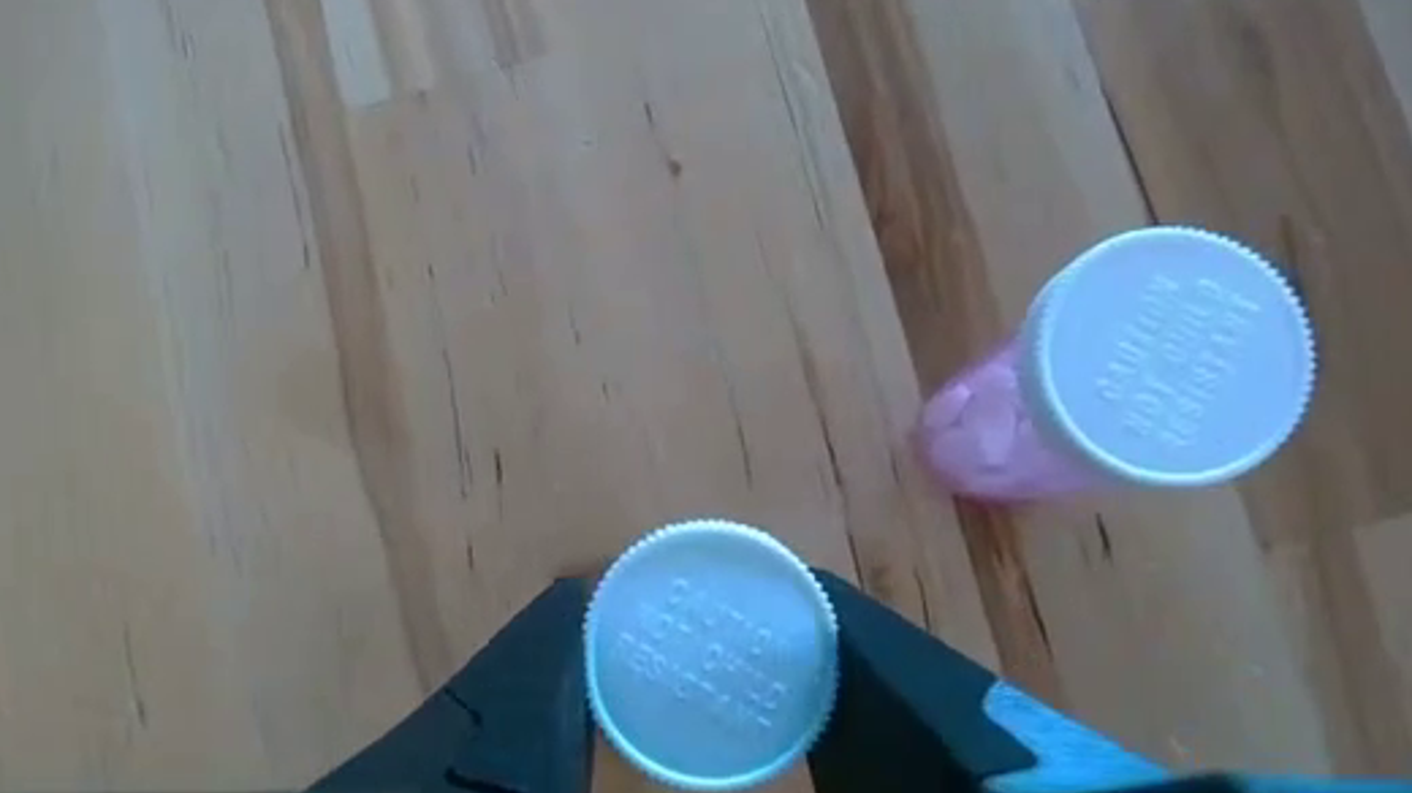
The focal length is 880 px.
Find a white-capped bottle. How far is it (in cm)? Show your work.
Pixel: (710, 653)
Endpoints: (711, 520), (711, 788)
Apparent size = 788 - 520 = 268 px
True size ≈ 2.7 cm
Distance = focal length · true size / apparent size = 880 · 2.7 / 268 = 8.9 cm
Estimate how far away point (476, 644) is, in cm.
14.9
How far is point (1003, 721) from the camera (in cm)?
6.8
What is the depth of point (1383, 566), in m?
0.135
